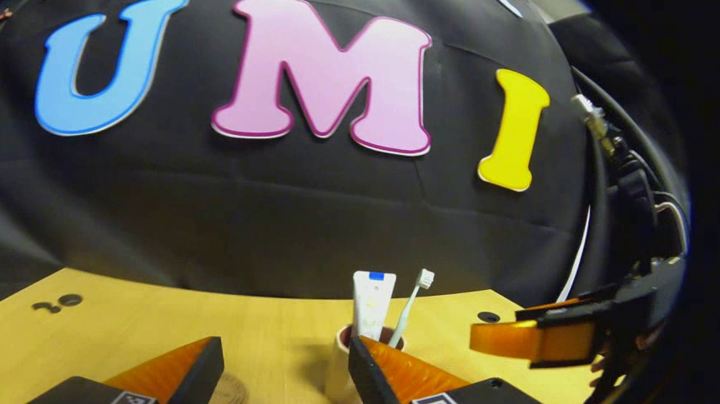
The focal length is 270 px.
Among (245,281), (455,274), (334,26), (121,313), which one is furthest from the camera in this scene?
(455,274)

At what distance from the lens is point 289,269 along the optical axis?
0.452 metres

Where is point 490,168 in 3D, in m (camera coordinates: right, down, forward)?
(0.285, -0.084, 0.524)

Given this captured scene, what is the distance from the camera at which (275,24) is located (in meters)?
0.334

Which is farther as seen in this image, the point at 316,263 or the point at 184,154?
the point at 316,263

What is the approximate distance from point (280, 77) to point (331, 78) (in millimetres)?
79

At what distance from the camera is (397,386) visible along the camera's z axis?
9.0 centimetres

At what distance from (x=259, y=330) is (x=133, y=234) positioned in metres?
0.296

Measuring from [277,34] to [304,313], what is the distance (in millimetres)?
540

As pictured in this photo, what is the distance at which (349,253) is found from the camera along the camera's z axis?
0.476 metres

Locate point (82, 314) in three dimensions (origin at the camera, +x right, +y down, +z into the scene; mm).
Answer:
(-417, 197, 206)

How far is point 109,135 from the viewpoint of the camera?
0.270 meters

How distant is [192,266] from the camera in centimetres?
39.4

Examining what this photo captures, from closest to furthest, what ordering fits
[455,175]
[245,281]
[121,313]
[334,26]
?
[121,313] → [334,26] → [245,281] → [455,175]

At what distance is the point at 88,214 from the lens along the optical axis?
290 millimetres

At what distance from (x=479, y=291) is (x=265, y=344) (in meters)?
0.548

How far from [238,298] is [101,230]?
307mm

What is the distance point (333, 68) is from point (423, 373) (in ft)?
1.434

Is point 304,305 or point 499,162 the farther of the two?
point 499,162

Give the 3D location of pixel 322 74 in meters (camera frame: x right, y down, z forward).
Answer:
(-0.045, -0.228, 0.376)

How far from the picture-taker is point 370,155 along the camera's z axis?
0.435 meters

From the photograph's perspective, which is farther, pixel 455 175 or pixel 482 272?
pixel 482 272

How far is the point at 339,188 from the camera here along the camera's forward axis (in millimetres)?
434
